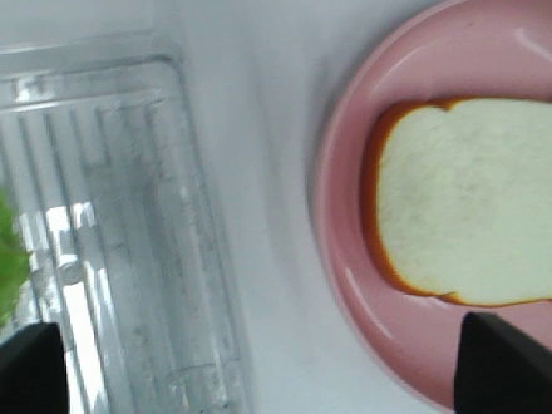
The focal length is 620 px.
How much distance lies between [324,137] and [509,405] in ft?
0.629

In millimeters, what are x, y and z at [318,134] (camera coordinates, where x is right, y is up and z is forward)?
(21, 36, 305)

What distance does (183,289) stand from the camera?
295 millimetres

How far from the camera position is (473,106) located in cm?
29.5

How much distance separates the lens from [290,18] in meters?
0.300

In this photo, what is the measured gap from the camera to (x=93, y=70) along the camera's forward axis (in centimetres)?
28.1

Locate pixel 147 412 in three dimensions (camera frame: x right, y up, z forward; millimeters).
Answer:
(-61, -97, 295)

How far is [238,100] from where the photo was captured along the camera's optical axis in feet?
0.972

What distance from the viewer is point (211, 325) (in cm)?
29.8

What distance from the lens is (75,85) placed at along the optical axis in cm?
27.9

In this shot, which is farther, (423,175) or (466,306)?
(466,306)

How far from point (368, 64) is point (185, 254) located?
4.80 inches

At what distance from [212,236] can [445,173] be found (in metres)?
0.114

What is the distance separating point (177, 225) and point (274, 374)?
0.088 m

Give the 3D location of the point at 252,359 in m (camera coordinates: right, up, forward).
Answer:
(-0.011, -0.075, 0.305)

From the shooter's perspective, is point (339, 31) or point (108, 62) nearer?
point (108, 62)

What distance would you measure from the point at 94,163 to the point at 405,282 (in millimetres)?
155

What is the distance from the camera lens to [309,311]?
12.18 inches

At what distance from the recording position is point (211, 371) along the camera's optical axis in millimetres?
300

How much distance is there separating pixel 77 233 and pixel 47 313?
3.8 cm

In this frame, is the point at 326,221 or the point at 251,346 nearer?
the point at 326,221
